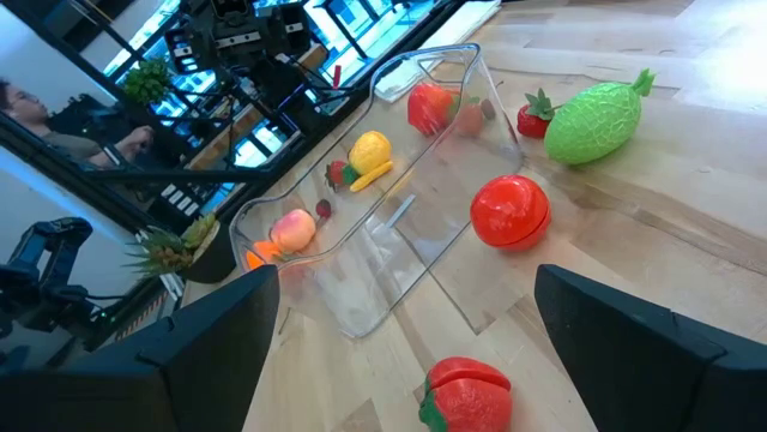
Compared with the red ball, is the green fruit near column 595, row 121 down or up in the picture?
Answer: up
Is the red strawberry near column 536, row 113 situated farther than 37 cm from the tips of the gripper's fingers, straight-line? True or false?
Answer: false
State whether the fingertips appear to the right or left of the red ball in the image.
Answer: left
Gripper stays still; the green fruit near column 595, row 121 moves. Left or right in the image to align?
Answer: left
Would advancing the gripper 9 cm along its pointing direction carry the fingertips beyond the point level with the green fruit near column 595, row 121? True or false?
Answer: false
